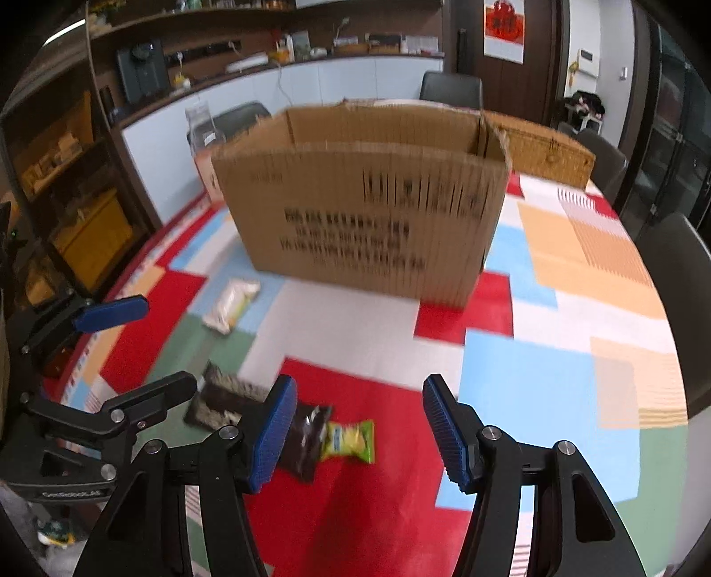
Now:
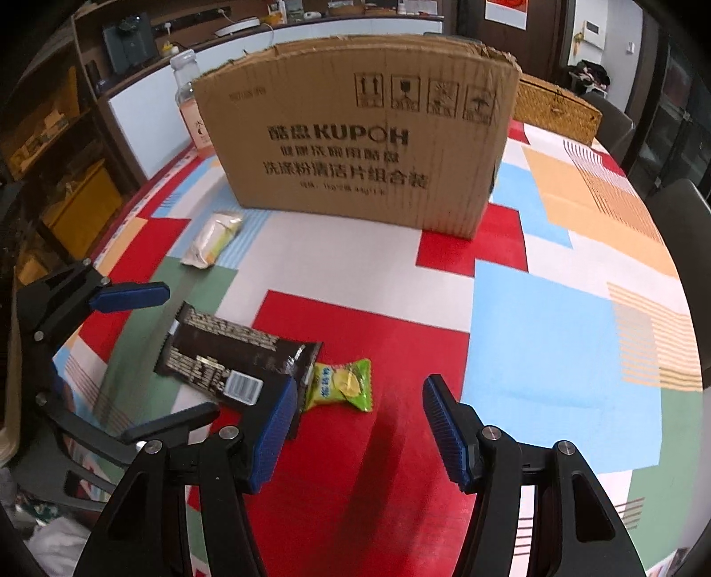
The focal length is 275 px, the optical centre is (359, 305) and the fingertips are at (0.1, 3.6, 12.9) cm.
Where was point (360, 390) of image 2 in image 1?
[365, 446]
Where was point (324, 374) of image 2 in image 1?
[335, 432]
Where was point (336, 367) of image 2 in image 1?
[345, 426]
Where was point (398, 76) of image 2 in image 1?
[402, 177]
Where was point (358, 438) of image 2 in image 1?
[364, 485]
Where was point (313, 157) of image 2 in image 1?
[325, 239]
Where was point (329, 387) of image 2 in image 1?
[340, 443]
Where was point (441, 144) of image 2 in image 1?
[438, 235]
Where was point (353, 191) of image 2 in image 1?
[360, 270]
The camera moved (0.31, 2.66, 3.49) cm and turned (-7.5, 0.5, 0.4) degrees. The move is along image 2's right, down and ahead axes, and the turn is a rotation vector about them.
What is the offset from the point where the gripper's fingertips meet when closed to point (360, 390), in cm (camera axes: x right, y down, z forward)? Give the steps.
Match in image 1: (365, 446)
Lens distortion: too large to triangulate
Estimated depth ≈ 15.2 cm
Right of the camera = (x − centre x) × depth ÷ focal length = (360 − 359) × 15.2 ÷ 275 = 0.1 cm
Down from the camera = (y − centre y) × depth ÷ focal length = (390 − 305) × 15.2 ÷ 275 = 4.7 cm
From the fingertips = (right, down, depth) − fingertips = (0.1, 4.7, 15.2) − (0.1, 3.6, 12.9) = (0.0, 1.1, 2.3) cm
If I closed now, would that point be between the fingertips? no
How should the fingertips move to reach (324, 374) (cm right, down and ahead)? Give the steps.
Match in image 1: (335, 432)
Lens distortion: too large to triangulate
Estimated depth ≈ 15.6 cm
Right of the camera = (x − centre x) × depth ÷ focal length = (324 − 359) × 15.6 ÷ 275 = -2.0 cm
Down from the camera = (y − centre y) × depth ÷ focal length = (374 − 305) × 15.6 ÷ 275 = 3.9 cm
From the fingertips = (right, down, depth) − fingertips = (-2.0, 3.9, 15.6) − (0.1, 3.6, 12.9) = (-2.1, 0.3, 2.7) cm
If I closed now, would that point be between the fingertips? no
